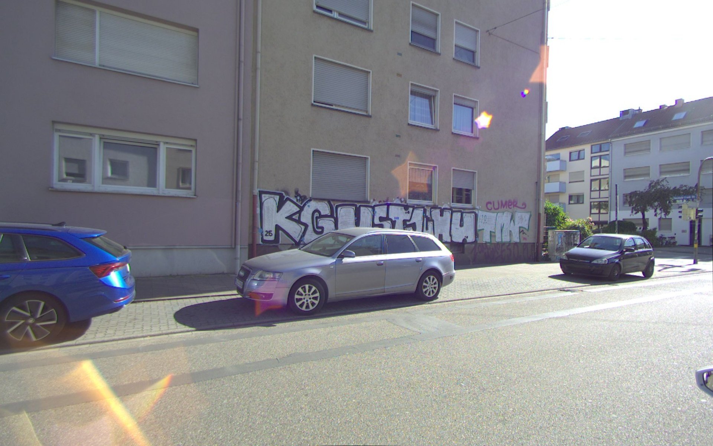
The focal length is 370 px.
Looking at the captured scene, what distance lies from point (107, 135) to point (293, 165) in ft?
15.2

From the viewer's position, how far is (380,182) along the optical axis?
12457 mm

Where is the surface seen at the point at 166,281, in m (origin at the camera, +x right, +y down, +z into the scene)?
(-4.34, 1.21, 8.25)

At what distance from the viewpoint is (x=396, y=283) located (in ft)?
24.2

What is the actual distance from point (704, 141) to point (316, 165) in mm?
44490

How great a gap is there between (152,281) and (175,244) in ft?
3.94

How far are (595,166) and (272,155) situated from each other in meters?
47.9

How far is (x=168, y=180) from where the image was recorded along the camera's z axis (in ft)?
30.9

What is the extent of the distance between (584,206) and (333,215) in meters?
46.1

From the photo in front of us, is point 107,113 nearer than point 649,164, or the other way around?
point 107,113

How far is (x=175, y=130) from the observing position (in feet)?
30.3

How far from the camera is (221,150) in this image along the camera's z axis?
32.1ft

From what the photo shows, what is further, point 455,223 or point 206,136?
point 455,223

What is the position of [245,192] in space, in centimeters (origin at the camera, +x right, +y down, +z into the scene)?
(-315, -88, 1010)

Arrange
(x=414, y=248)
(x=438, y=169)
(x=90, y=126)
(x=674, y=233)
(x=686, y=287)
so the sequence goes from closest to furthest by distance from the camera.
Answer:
(x=414, y=248) → (x=90, y=126) → (x=686, y=287) → (x=438, y=169) → (x=674, y=233)

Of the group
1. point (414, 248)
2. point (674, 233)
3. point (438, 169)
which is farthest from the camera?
point (674, 233)

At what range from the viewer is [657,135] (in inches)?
1584

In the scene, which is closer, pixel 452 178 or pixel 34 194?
pixel 34 194

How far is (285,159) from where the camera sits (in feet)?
35.2

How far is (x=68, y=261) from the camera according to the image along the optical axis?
481 cm

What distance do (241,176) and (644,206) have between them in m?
46.9

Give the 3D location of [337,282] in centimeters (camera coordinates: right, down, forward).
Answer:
(-39, 98, 661)

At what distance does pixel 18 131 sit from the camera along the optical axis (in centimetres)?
775
